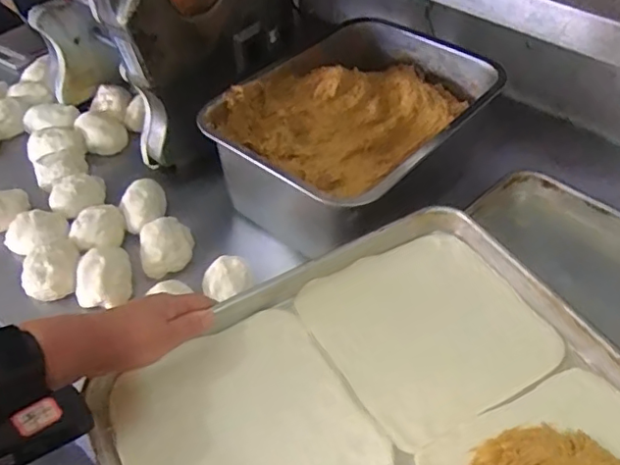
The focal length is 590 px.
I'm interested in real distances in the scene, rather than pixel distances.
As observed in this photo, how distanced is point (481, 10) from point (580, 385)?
39.7 centimetres

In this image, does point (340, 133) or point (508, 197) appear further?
point (340, 133)

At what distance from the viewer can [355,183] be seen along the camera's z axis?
0.724 m

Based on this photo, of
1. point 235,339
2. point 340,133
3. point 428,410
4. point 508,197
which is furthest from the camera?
point 340,133

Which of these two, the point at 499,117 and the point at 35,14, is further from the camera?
the point at 499,117

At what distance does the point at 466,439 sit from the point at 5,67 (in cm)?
100.3

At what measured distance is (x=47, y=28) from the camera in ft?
2.788

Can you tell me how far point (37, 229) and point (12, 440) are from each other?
0.404 meters

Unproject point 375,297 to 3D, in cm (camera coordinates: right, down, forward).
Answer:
(6.2, 6.2, 56.0)

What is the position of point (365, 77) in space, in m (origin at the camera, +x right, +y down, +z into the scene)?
(0.077, -0.215, 0.811)

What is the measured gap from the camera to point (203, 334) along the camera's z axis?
53.3cm

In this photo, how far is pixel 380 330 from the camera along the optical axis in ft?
1.764

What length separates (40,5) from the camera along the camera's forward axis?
2.662ft

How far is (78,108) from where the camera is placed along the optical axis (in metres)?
0.914

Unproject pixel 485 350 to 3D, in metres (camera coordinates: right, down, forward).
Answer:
(0.156, 0.105, 0.521)

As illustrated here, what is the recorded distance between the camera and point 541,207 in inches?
26.80

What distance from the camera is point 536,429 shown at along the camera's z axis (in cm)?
46.4

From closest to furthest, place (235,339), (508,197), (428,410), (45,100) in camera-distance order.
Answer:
(428,410), (235,339), (508,197), (45,100)

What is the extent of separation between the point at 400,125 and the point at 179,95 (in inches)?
11.57

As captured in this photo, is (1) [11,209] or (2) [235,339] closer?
(2) [235,339]

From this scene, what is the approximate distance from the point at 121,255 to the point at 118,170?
8.09 inches

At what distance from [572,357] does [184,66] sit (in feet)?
1.765

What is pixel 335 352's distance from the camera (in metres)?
0.524
